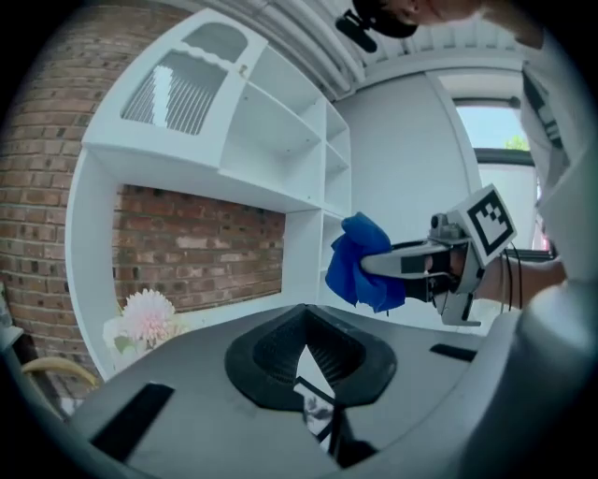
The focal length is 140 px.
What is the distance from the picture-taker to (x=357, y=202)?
1078 millimetres

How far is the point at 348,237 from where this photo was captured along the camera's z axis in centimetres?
17.6

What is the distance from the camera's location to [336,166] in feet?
2.56

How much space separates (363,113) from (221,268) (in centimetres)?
166.4

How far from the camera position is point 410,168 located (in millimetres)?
807

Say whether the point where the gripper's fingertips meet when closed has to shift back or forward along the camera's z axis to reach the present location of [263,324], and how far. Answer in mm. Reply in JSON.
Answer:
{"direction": "back", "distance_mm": 36}

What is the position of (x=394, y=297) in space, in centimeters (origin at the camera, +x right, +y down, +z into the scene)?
(11.8, 7.8, 15.3)

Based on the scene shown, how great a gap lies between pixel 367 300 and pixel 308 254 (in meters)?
0.44

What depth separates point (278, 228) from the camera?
2.581 ft

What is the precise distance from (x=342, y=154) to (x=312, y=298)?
83.4 cm

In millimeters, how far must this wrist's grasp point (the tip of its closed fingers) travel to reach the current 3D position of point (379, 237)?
117

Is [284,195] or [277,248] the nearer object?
[284,195]

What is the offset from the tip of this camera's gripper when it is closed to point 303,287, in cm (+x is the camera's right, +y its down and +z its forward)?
(-0.5, 17.2, 49.6)

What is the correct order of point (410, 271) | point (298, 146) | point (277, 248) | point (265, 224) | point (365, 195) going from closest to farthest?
point (410, 271)
point (298, 146)
point (265, 224)
point (277, 248)
point (365, 195)

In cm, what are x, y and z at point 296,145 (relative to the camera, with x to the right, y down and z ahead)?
(-2.8, -43.8, 60.1)

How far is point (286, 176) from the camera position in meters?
0.69

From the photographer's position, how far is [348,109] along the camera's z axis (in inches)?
43.45

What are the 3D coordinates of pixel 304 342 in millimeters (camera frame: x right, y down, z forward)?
(1, 84, 97)

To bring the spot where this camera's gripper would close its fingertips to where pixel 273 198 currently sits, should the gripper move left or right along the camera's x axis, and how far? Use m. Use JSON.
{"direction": "left", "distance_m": 0.108}

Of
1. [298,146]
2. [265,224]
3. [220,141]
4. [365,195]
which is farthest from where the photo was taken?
[365,195]

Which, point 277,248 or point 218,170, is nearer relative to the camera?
point 218,170

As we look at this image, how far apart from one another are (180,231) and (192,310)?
12.62 inches

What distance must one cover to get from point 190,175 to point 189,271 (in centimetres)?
38.3

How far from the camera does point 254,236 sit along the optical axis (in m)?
0.68

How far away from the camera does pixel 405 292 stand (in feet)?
0.51

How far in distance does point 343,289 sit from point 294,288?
0.50m

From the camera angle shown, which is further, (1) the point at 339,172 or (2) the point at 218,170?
(1) the point at 339,172
